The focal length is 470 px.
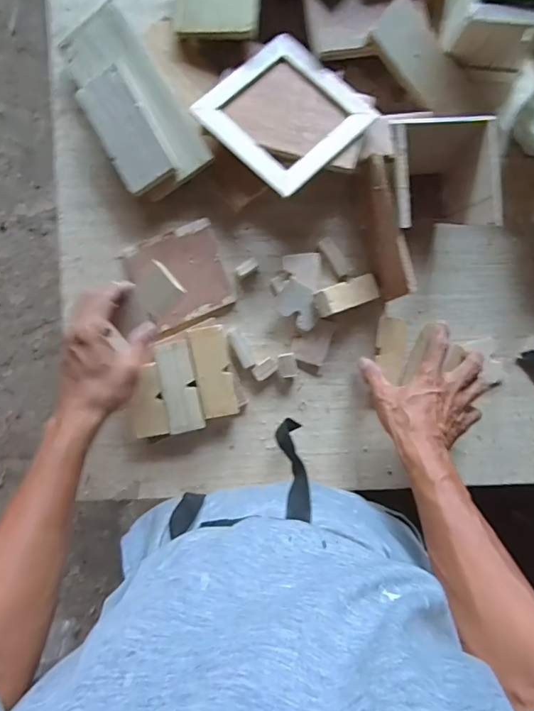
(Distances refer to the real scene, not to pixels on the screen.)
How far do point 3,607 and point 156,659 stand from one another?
0.197m

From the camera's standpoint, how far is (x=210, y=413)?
0.556 meters

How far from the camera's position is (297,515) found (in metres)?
0.399

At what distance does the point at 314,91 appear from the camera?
1.893 feet

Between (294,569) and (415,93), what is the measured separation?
1.824ft

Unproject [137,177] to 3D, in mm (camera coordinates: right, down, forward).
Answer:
(-151, -207, 547)

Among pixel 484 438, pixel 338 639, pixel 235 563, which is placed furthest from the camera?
pixel 484 438

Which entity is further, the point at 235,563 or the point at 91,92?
the point at 91,92

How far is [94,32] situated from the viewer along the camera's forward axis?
0.555 metres

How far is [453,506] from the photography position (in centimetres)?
42.5

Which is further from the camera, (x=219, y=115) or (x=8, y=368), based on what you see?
(x=8, y=368)

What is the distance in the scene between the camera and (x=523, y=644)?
1.116ft

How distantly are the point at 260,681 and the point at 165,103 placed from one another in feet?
1.885

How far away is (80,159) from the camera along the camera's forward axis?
1.909 feet

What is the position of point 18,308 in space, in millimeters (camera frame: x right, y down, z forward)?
(-741, -139, 1361)

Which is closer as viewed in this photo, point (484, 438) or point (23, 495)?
point (23, 495)

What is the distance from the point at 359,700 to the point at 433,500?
0.257 metres

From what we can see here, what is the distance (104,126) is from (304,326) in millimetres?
325

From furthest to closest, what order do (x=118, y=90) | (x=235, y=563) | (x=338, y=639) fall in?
(x=118, y=90) > (x=235, y=563) > (x=338, y=639)

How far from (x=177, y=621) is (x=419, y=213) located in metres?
0.542

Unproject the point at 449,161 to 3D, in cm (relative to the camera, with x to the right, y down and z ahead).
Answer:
(21.4, -22.8, 57.4)

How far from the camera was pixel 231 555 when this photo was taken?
0.296 meters

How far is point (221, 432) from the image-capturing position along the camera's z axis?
0.574 metres
